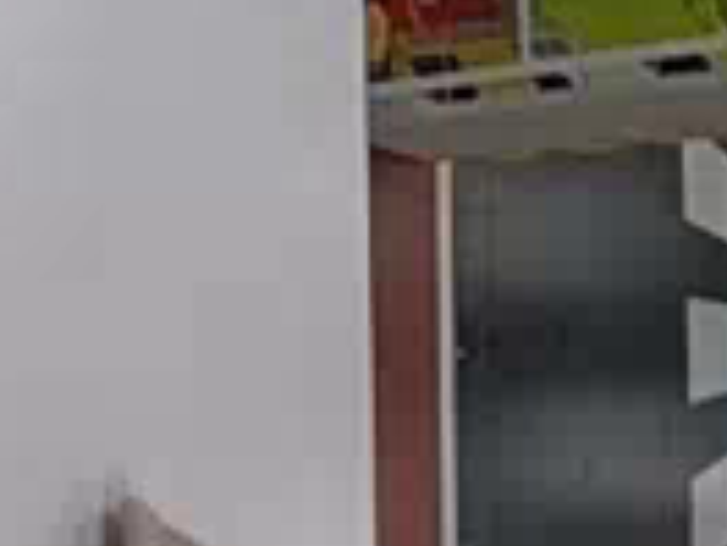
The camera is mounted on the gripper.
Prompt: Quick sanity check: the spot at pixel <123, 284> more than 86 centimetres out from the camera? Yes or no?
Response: no

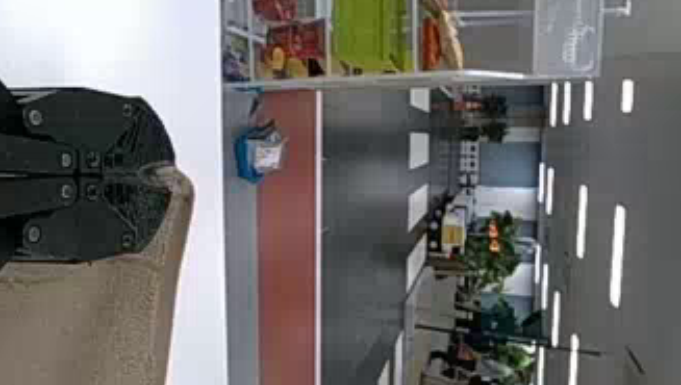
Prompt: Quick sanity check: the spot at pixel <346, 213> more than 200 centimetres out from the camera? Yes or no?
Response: yes

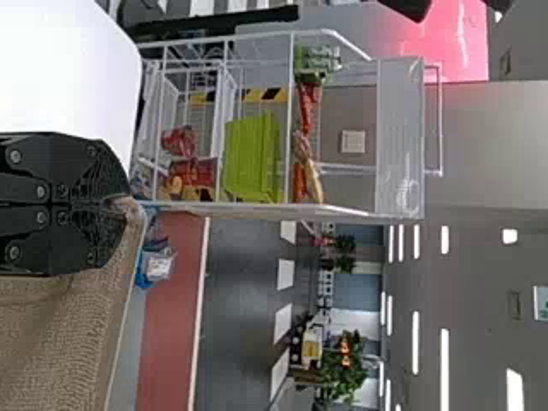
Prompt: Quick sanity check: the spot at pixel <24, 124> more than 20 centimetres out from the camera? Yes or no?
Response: yes

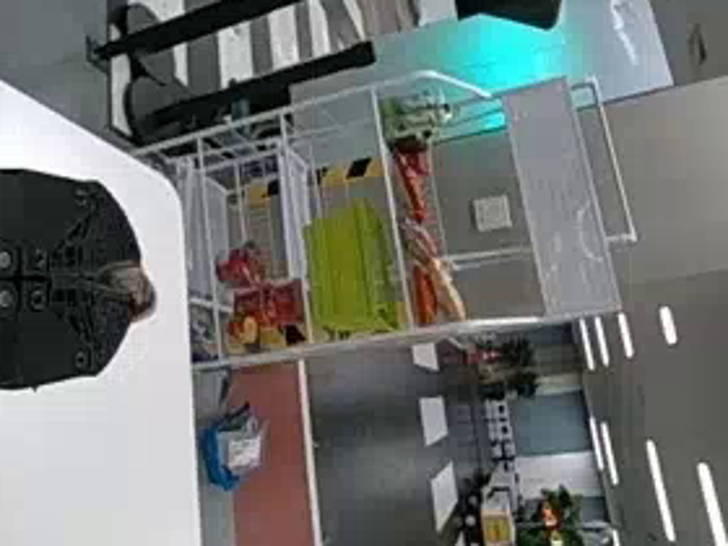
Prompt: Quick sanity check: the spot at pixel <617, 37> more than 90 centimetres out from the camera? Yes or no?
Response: yes

